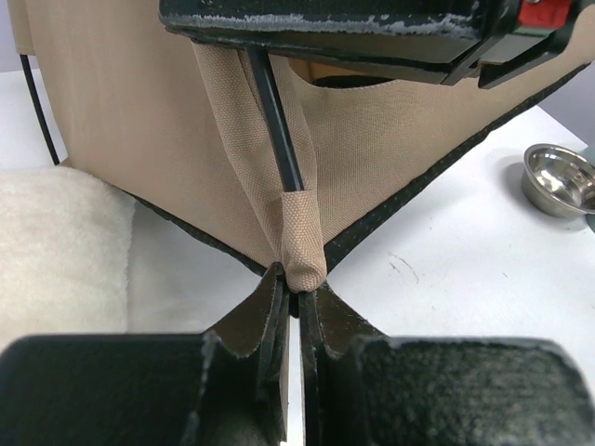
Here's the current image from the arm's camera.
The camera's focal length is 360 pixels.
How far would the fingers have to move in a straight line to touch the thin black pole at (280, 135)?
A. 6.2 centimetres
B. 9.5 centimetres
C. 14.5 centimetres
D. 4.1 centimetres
A

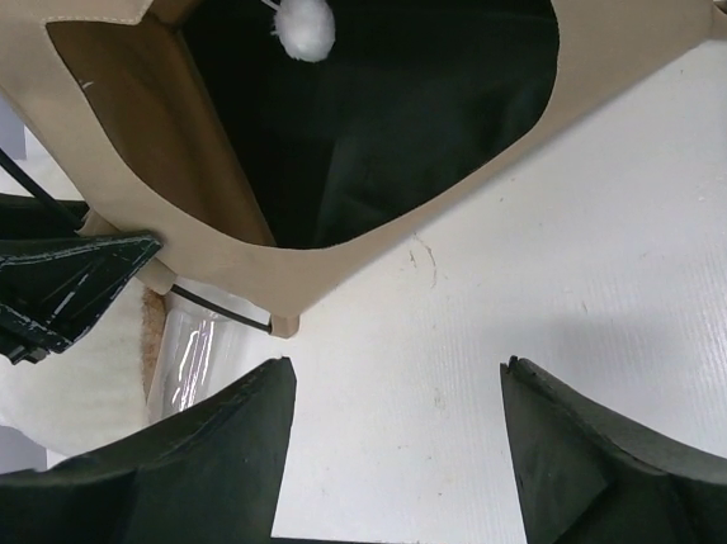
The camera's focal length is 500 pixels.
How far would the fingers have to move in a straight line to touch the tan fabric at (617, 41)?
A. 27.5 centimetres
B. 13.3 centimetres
A

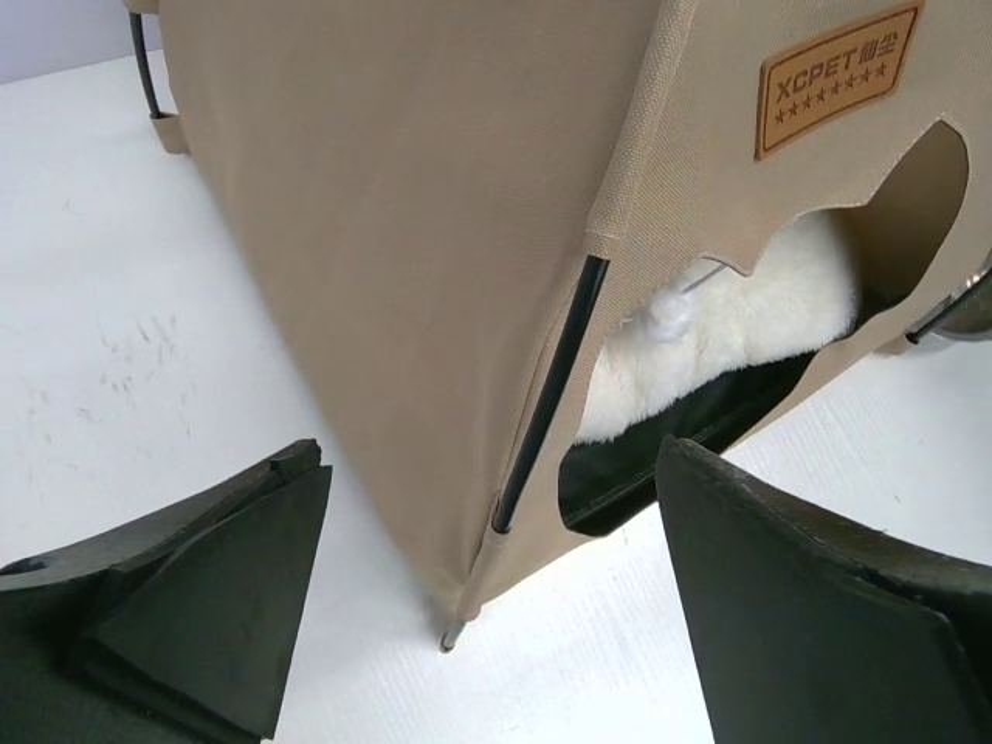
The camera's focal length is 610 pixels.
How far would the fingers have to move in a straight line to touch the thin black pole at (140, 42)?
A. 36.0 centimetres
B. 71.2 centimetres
A

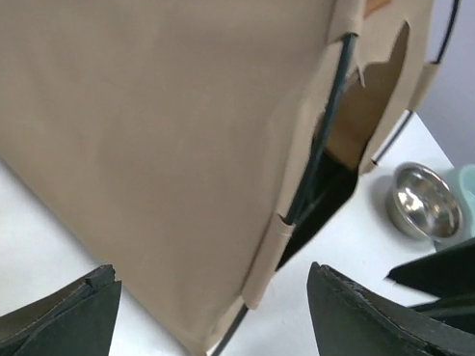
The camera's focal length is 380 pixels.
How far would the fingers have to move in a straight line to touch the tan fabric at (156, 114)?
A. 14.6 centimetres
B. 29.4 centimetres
A

